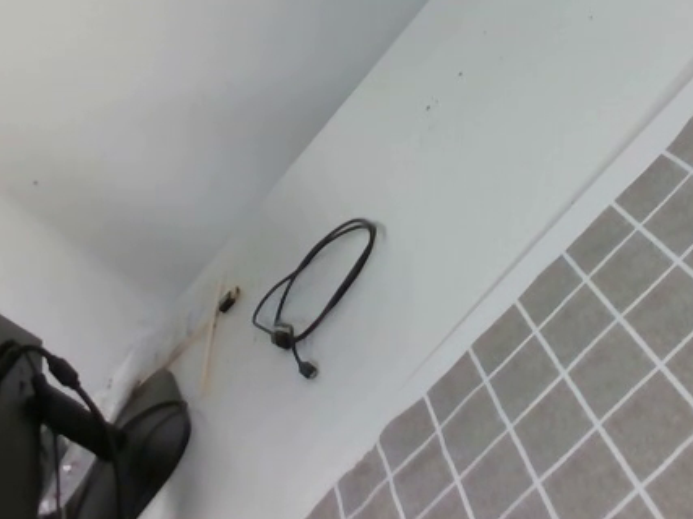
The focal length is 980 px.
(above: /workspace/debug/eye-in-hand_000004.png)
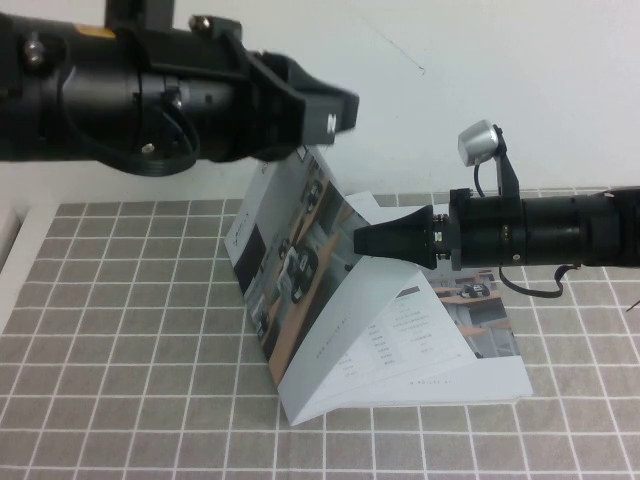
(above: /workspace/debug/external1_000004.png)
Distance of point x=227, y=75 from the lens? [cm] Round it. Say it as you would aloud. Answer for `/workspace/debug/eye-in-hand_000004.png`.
one hundred thirty-seven centimetres
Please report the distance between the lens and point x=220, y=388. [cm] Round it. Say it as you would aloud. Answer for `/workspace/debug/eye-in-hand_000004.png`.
eighty-nine centimetres
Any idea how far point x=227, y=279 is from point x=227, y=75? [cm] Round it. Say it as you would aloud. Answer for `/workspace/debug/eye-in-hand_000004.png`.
forty-one centimetres
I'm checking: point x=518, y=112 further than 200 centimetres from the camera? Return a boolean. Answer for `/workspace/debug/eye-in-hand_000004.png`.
false
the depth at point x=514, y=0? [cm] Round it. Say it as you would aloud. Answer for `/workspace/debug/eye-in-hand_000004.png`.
ninety centimetres
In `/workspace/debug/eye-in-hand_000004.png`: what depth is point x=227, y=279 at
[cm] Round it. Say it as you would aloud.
one hundred eight centimetres
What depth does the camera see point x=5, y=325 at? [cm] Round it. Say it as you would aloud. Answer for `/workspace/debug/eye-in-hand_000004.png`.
one hundred five centimetres
